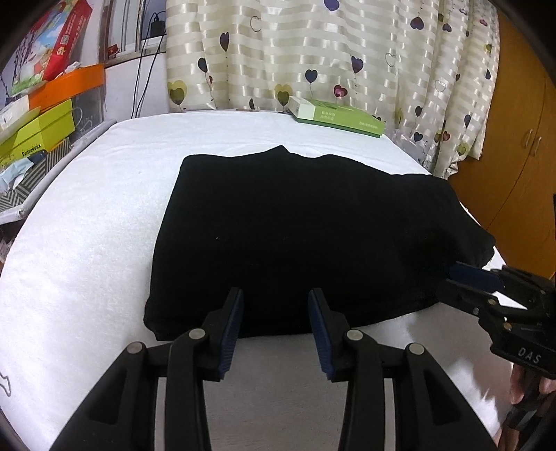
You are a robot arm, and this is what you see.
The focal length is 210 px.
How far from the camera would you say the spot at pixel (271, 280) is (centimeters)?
13.4
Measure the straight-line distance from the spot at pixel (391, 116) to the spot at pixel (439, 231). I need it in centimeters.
68.0
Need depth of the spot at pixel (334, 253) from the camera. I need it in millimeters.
159
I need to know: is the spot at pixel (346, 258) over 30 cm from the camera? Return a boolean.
false
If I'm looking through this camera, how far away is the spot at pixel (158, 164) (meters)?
0.243
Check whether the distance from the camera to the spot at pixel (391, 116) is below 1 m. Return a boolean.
true
